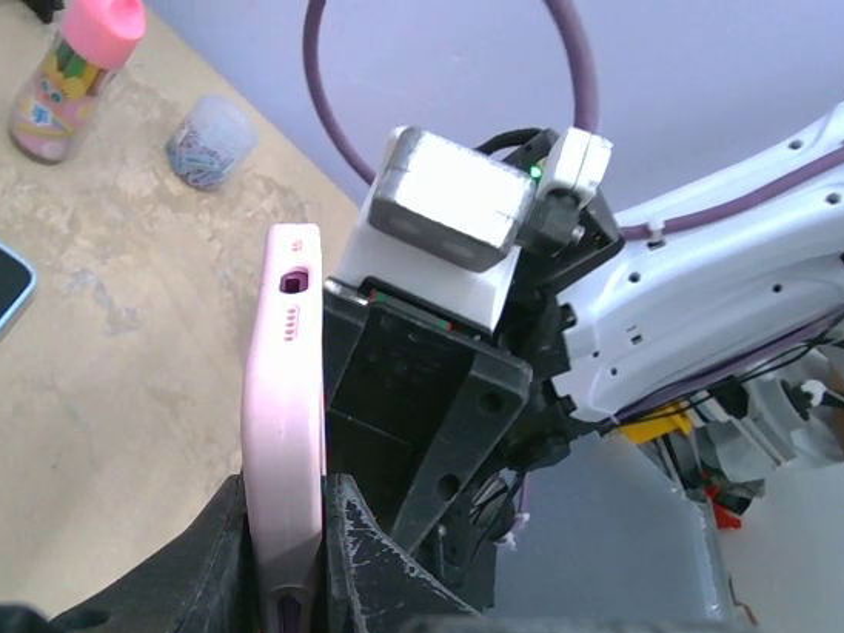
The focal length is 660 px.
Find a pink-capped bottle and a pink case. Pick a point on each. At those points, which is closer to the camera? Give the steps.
Pink-capped bottle: pixel (50, 116), depth ≈ 43.3 cm
Pink case: pixel (281, 430), depth ≈ 10.1 cm
Depths: 10.1 < 43.3
Closer to the camera: pink case
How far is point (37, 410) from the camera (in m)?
0.378
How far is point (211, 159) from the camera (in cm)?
54.7
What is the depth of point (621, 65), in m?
0.611
